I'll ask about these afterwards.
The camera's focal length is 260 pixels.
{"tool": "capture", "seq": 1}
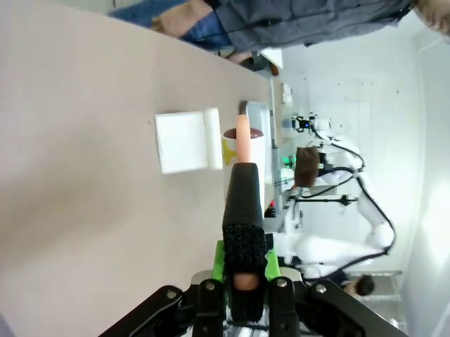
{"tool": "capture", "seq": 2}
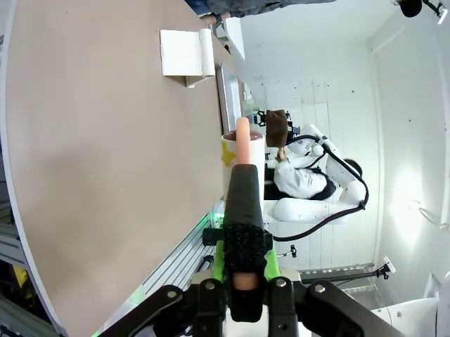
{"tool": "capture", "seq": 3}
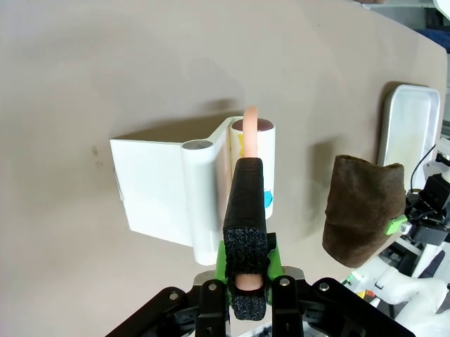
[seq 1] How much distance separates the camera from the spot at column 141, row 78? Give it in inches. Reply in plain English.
Approximately 15.1 in.
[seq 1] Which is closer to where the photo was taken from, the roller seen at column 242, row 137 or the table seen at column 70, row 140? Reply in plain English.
The roller is closer to the camera.
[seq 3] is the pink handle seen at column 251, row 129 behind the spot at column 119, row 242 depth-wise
no
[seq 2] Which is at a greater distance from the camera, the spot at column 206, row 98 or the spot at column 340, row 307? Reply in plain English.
It's the spot at column 206, row 98.
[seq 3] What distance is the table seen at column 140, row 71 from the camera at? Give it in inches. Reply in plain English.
Roughly 8.5 in.
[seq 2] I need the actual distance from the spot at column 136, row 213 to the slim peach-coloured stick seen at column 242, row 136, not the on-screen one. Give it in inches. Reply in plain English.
I'd say 9.0 in.
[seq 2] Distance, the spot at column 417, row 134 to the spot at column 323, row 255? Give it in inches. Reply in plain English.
roughly 99.8 in
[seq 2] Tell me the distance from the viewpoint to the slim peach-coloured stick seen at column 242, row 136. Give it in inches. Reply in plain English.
Roughly 8.2 in from the viewpoint.
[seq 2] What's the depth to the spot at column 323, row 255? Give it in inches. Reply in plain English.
155.1 in, roughly.
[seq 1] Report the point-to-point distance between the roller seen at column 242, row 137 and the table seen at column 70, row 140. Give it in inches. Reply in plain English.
About 8.3 in apart.
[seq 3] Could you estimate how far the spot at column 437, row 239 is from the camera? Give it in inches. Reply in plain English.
That's 10.9 in.
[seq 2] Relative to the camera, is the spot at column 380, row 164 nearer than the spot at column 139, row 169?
no
